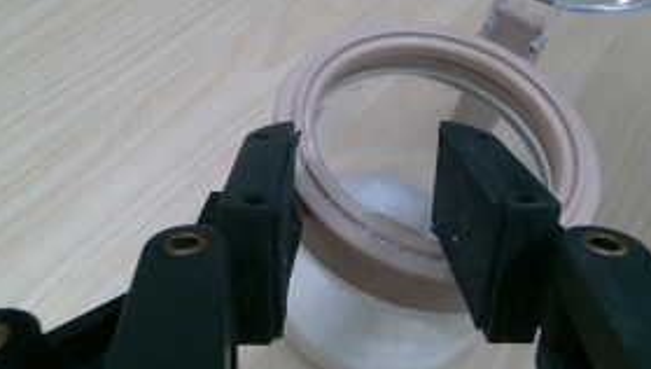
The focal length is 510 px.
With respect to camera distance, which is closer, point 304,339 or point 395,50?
point 395,50

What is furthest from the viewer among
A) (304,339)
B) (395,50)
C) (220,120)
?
(220,120)

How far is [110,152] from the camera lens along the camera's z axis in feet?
0.716

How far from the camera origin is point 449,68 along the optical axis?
0.133m

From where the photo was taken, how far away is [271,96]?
246mm

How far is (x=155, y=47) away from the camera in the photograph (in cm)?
25.6

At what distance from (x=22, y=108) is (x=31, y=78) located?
1.9 centimetres

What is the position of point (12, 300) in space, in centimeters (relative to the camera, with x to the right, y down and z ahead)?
(-11.0, 4.0, 18.0)

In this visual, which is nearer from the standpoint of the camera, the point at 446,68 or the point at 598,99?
the point at 446,68

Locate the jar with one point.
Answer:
(411,234)

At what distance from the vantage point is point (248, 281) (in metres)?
0.080

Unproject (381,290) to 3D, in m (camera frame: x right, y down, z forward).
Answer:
(0.011, 0.020, 0.099)

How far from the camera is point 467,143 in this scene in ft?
0.321

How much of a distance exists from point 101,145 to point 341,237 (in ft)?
0.526

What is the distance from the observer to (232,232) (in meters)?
0.078

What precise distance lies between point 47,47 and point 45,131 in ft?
0.180

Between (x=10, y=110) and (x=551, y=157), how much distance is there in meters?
0.223

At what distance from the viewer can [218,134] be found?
0.230 m
